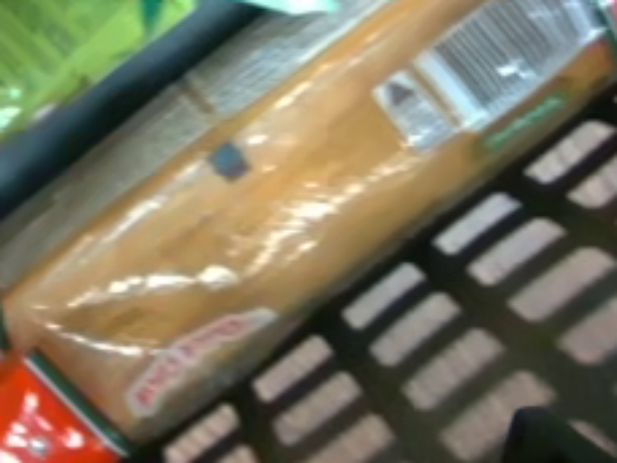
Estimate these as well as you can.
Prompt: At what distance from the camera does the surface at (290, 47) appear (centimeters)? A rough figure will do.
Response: Somewhere near 25 centimeters.

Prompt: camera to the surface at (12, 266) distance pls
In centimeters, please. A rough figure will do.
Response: Maybe 25 centimeters.

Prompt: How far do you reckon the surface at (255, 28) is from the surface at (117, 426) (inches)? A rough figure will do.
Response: Best guess: 5 inches.

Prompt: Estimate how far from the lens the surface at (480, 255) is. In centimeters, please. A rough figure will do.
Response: Around 28 centimeters.

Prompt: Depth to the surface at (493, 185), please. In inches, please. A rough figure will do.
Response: It's about 12 inches away.

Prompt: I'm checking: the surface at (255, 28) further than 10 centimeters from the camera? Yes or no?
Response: Yes.

